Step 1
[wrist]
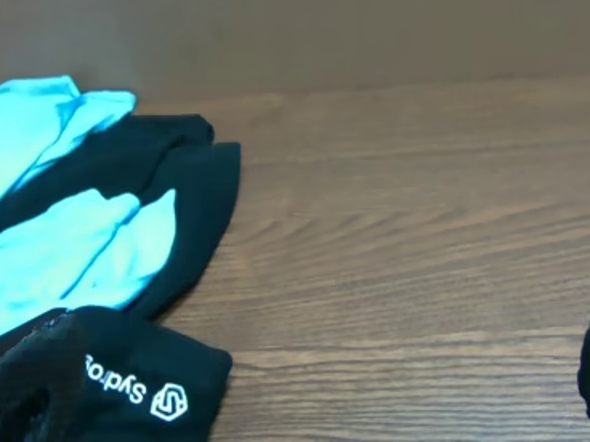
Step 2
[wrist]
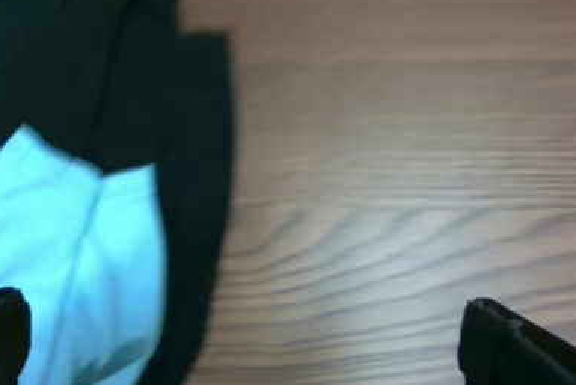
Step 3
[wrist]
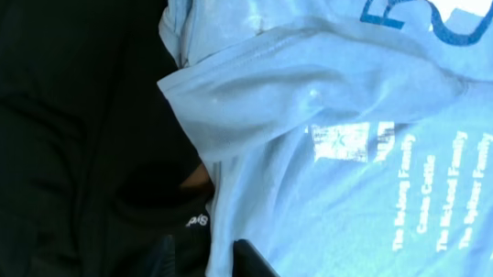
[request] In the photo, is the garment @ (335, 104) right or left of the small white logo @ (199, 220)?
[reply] right
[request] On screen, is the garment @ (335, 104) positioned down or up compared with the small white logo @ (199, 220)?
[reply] up
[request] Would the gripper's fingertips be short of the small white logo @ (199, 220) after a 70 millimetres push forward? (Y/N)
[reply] Y
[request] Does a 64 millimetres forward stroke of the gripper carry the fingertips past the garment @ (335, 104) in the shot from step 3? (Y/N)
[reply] N
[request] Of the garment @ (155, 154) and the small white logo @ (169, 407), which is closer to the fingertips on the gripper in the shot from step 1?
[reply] the small white logo
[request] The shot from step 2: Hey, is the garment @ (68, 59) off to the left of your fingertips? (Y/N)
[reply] Y
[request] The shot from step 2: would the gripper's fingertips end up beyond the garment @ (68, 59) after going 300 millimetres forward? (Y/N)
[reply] Y
